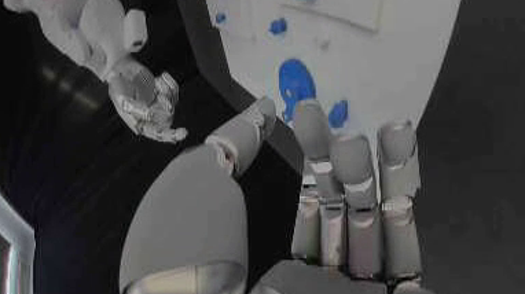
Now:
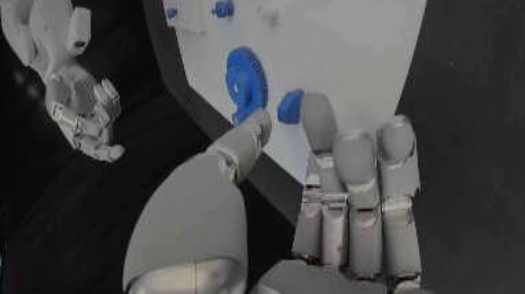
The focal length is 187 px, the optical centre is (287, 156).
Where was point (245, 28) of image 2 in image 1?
[298, 45]
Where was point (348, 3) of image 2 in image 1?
[387, 47]
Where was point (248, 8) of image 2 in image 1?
[301, 31]
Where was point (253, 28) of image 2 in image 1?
[306, 47]
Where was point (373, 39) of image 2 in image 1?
[404, 76]
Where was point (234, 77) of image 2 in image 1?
[287, 84]
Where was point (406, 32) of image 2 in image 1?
[428, 77]
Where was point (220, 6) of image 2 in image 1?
[274, 23]
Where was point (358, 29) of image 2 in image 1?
[393, 67]
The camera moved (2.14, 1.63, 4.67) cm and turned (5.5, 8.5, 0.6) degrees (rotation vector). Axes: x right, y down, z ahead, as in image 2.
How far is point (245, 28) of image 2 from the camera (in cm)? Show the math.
Match in image 1: (298, 45)
Lens distortion: too large to triangulate
Estimated depth ≈ 16.1 cm
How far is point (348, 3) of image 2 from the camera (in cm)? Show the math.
Match in image 1: (387, 47)
Lens distortion: too large to triangulate
Estimated depth ≈ 9.2 cm
